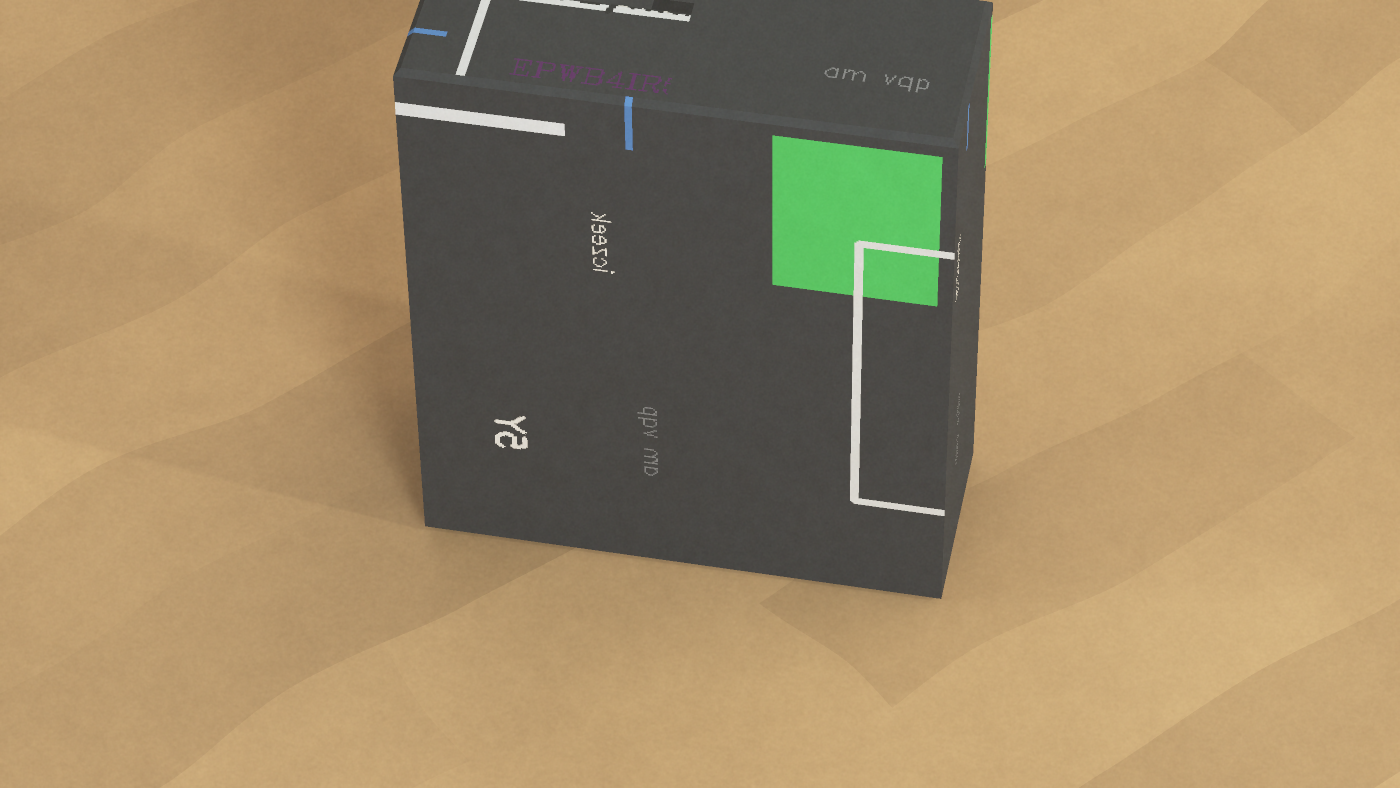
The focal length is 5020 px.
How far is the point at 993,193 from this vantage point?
2.286 ft

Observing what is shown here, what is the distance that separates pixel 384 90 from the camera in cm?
71.3

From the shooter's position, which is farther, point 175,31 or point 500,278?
point 175,31

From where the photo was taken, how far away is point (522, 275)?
61.6cm

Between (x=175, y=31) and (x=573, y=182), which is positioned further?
(x=175, y=31)

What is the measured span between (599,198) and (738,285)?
2.1 centimetres

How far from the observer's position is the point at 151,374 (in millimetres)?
674

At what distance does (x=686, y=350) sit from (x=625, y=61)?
4.2 centimetres

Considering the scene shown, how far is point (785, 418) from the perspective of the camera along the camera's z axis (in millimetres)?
625

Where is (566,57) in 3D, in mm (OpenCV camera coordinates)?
(-16, -40, 597)

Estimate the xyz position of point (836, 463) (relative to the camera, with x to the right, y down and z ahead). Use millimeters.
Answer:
(17, 9, 629)

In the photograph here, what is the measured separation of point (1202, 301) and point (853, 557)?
0.072 m

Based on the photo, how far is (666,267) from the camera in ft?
2.002

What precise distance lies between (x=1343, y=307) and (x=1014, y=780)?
0.314ft

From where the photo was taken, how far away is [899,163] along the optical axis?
0.590 metres

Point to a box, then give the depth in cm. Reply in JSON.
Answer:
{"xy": [699, 276], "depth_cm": 61.0}

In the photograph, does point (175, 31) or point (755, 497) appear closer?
point (755, 497)

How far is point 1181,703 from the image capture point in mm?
632
